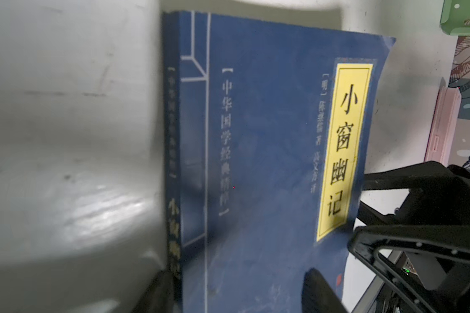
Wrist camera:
[request] tcp to the book at 263,158 along the approach axis, how far
(A) 12.3 centimetres
(B) 6.1 centimetres
(C) 3.0 centimetres
(D) 1.5 centimetres
[reply] C
[request] Test item: indicate whether the book at 263,158 is located left or right of the gripper.
(A) left
(B) right
[reply] B
